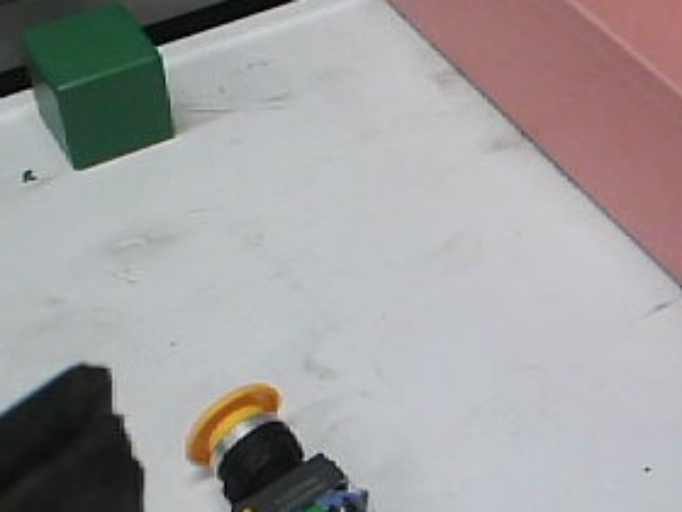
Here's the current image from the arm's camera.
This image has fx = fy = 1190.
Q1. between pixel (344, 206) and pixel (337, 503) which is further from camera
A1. pixel (344, 206)

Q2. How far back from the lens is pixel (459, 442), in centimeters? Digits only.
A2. 46.0

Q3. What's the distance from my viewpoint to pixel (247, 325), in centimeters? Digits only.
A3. 50.1

